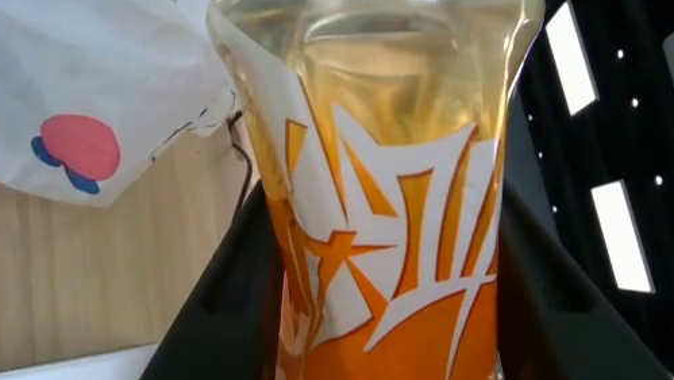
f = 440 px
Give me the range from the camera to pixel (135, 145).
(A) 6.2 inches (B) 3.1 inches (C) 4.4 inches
A

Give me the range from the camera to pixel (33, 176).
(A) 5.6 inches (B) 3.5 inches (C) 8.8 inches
A

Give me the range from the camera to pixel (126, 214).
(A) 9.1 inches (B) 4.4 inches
A

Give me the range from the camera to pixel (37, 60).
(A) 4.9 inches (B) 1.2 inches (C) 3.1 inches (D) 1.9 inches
A

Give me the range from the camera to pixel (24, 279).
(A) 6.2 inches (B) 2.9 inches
A

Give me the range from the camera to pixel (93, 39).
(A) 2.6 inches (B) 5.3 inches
B

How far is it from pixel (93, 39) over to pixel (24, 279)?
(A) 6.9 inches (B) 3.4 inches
B

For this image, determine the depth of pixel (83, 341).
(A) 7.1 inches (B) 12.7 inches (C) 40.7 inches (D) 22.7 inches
A

